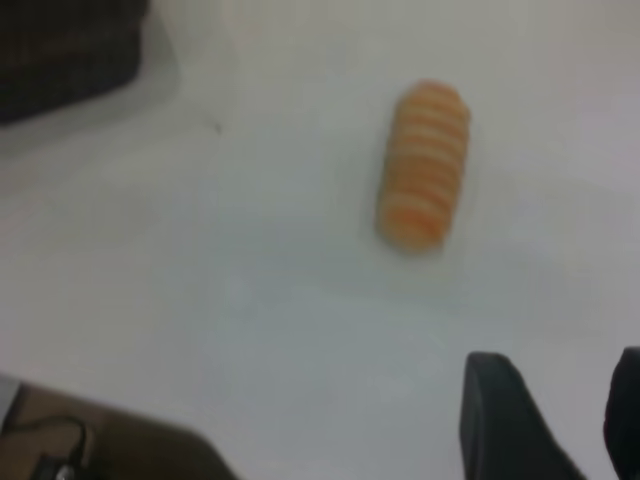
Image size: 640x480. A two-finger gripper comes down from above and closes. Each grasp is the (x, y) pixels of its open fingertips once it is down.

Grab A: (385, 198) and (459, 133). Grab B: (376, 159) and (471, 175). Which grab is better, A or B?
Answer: B

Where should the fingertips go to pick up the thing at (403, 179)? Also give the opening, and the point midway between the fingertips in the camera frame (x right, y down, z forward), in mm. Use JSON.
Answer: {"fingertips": [[371, 159], [474, 179]], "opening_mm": 84, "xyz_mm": [88, -62, 495]}

